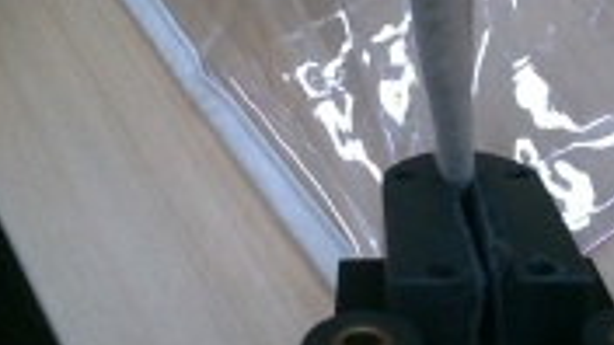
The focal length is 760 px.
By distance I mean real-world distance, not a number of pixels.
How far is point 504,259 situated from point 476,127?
13.5cm

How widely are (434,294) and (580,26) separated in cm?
17.0

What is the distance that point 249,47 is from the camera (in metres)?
0.235

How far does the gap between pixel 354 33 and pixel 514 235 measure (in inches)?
6.10

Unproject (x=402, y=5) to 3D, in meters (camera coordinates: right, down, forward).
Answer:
(0.030, -0.052, 0.235)

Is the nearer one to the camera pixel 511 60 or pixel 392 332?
pixel 392 332

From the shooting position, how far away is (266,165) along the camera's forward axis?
0.710ft

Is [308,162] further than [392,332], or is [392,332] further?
[308,162]

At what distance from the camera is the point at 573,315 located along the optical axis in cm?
7.6

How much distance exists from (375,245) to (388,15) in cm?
7.6

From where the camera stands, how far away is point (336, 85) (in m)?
0.225

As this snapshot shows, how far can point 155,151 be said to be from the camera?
22.4 centimetres

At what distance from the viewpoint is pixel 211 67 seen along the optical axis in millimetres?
234

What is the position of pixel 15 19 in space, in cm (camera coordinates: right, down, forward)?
(-9.2, -4.9, 25.3)

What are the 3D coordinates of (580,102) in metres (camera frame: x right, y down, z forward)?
(0.079, -0.020, 0.211)

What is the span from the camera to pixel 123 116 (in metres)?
0.231

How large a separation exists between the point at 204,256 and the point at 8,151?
2.73 inches

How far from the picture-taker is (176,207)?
0.215 meters

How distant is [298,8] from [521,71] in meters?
0.072

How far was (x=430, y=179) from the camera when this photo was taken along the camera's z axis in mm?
108
